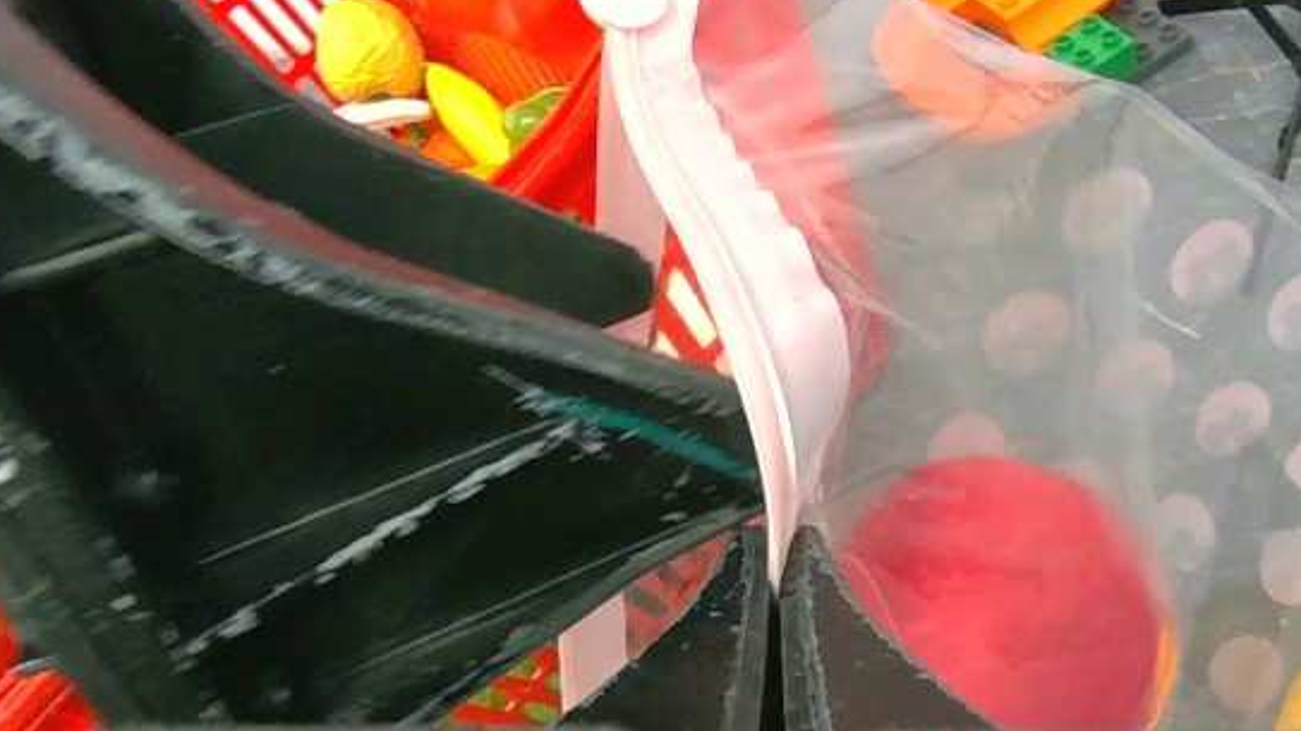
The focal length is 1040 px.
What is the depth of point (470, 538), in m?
0.127
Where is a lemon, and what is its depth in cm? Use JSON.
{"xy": [365, 37], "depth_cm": 57.6}
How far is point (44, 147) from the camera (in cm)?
8.4
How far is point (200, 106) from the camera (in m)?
0.177
